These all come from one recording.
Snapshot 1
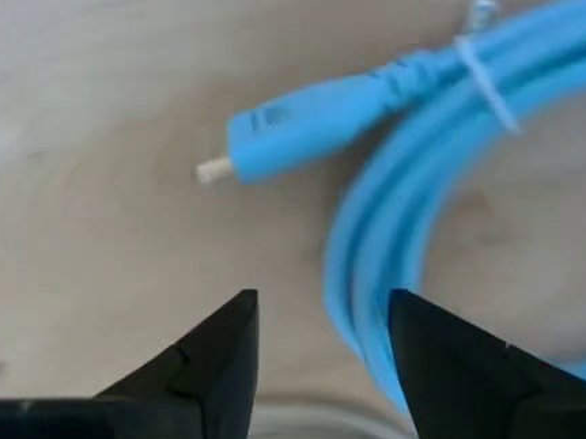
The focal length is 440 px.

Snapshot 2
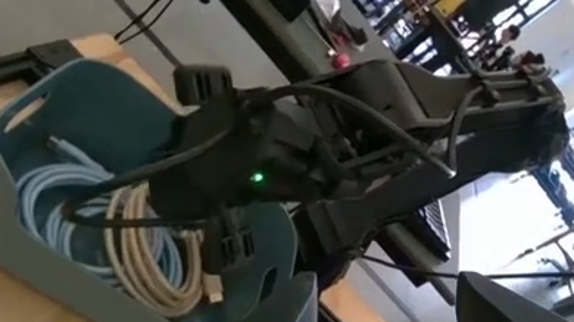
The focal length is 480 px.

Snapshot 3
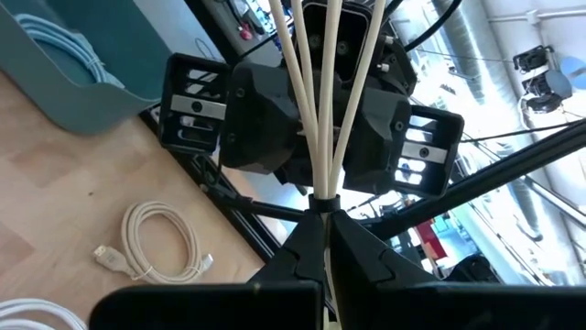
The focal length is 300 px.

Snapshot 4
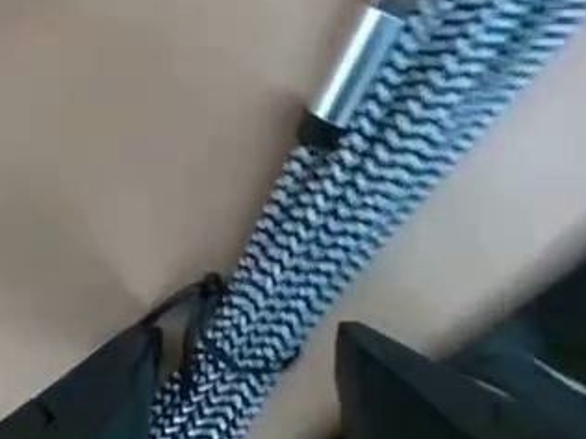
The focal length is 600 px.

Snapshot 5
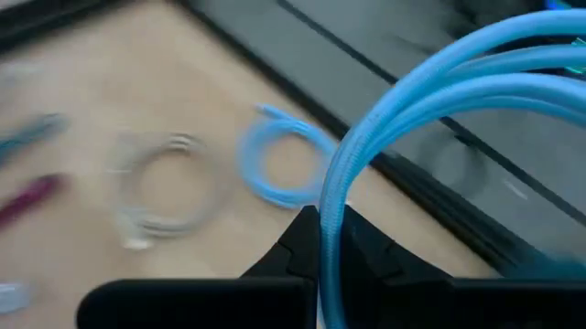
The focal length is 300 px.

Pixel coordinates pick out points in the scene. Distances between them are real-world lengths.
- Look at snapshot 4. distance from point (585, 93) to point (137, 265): 7.3 cm
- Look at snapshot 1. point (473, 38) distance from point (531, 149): 3.3 cm
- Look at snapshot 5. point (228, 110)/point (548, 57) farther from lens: Point (228, 110)
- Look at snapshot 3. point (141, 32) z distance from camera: 46.3 cm
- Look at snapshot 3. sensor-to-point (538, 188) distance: 361.6 cm
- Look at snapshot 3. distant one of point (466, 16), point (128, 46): Point (466, 16)
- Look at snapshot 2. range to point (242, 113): 30.5 cm
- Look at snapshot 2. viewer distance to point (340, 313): 69.0 cm
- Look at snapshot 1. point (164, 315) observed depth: 13.6 cm
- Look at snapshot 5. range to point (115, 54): 44.2 cm
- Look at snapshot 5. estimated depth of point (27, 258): 30.8 cm
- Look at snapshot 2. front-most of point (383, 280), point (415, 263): Point (415, 263)
